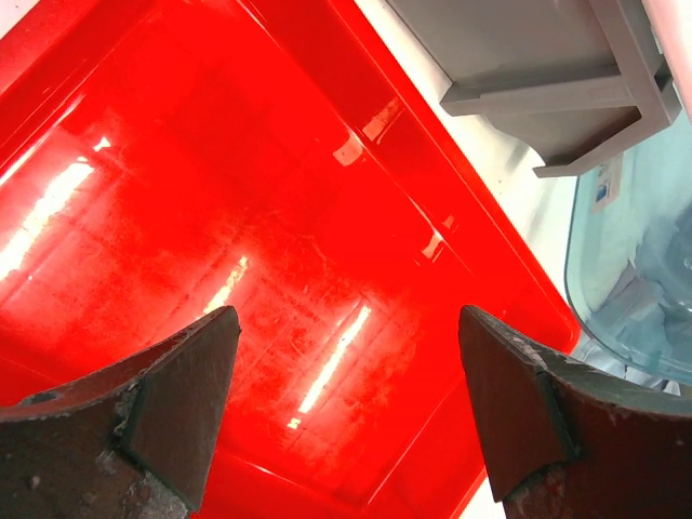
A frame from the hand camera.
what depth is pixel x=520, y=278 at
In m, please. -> 0.372 meters.
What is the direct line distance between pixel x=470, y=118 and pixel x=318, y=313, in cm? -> 21.6 centimeters.
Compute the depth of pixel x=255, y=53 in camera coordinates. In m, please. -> 0.272 meters.
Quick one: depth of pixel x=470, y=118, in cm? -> 37.1 centimeters.
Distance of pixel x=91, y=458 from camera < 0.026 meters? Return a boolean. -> False
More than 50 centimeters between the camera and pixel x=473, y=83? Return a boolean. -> False
